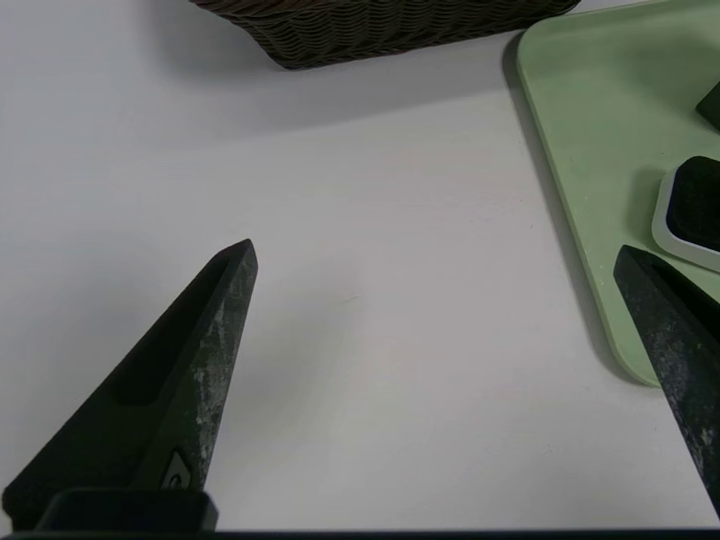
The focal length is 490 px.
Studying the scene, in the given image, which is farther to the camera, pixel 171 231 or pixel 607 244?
pixel 171 231

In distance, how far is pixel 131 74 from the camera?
1.218 ft

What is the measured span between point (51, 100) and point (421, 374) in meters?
0.332

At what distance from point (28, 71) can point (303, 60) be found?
0.210 metres

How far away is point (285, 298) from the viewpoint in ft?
1.012

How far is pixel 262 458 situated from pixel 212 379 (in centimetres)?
20.5

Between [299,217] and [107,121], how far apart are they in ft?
0.534

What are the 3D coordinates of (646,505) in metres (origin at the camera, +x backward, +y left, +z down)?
(-0.253, -0.159, 0.131)

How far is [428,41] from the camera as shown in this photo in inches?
13.72

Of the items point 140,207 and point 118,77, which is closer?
point 140,207

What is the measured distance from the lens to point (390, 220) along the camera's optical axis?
0.318 meters

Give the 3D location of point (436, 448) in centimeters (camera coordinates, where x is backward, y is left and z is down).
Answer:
(-27.3, -4.4, 10.2)

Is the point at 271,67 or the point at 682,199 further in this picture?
the point at 271,67

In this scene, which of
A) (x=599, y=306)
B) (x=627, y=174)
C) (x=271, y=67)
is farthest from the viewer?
(x=271, y=67)

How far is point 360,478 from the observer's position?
0.272 m

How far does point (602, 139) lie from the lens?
32.1cm

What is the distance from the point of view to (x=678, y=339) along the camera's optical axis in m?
0.092

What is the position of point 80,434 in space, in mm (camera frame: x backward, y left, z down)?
(-72, 40, 24)

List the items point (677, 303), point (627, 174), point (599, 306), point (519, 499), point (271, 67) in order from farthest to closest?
point (271, 67)
point (627, 174)
point (599, 306)
point (519, 499)
point (677, 303)

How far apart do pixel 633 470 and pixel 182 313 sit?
0.271 metres

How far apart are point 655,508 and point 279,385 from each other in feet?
0.733

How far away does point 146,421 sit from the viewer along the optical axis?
7.3 centimetres

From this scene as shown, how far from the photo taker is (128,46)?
0.380m
